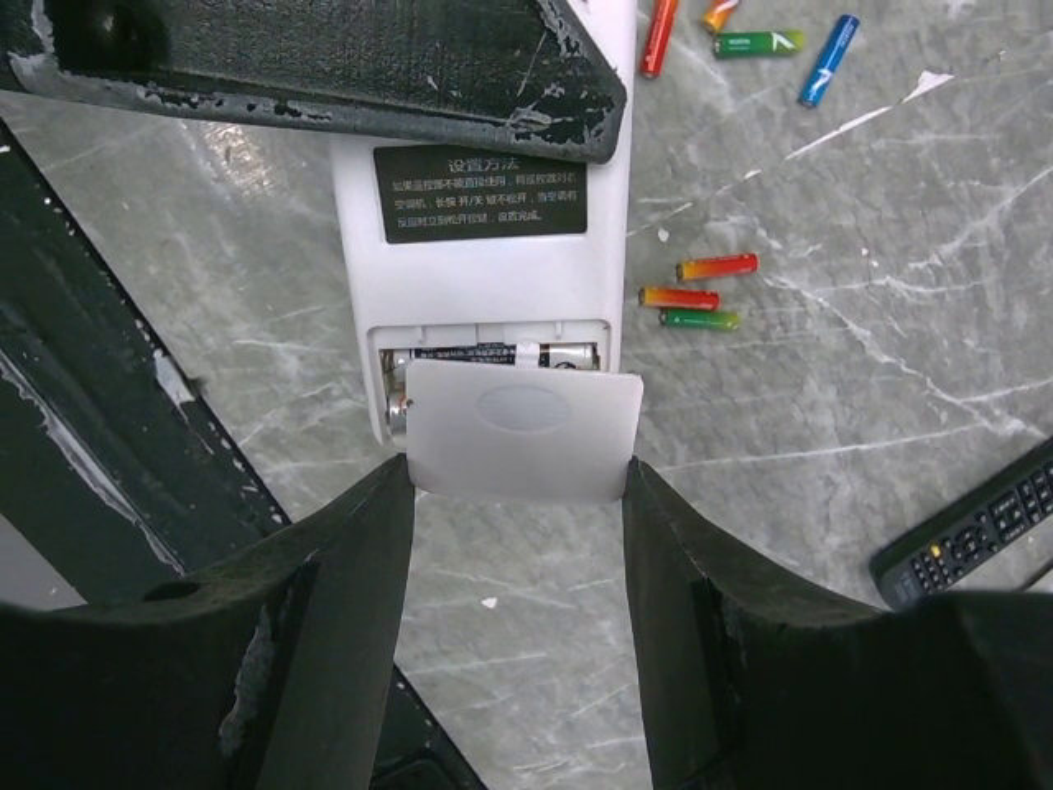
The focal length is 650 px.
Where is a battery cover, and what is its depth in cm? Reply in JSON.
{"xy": [496, 432], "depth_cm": 14.1}
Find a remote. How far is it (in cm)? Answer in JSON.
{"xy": [927, 560], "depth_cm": 42.4}
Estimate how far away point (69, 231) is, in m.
0.30
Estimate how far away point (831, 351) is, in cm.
38.6
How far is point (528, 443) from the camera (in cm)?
14.3
